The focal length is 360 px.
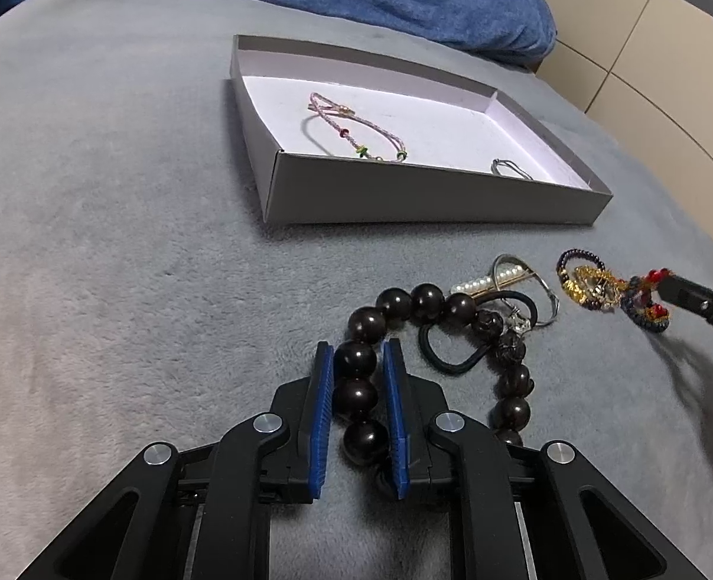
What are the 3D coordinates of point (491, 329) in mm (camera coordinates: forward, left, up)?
(142, -56, -17)

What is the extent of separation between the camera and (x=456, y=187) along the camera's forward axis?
0.169m

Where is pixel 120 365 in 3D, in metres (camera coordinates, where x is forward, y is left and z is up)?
(0.097, 0.075, -0.025)

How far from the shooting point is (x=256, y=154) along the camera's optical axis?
0.153 meters

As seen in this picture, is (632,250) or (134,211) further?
(632,250)

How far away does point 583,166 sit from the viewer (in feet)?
0.920

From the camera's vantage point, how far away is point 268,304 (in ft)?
0.429

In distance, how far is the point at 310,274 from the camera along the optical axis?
0.478 ft

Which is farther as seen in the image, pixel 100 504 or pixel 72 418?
pixel 72 418

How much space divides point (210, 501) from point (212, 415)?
4.6 cm

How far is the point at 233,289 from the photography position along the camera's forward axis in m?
0.129

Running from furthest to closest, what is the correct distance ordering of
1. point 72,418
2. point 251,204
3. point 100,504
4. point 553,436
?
point 251,204 → point 553,436 → point 72,418 → point 100,504

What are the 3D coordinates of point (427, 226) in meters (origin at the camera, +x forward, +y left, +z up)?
(0.191, -0.038, 0.034)

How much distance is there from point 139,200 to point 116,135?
0.219ft

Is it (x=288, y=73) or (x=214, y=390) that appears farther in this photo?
(x=288, y=73)

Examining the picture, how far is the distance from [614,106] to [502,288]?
1540mm

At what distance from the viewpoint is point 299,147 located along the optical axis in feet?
0.653

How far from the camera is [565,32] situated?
1.205 meters

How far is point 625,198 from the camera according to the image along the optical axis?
395 mm

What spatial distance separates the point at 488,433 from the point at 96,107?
0.274 metres

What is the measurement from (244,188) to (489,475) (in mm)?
158

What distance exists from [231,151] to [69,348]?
0.136 metres

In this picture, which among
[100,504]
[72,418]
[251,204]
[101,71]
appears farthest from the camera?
[101,71]
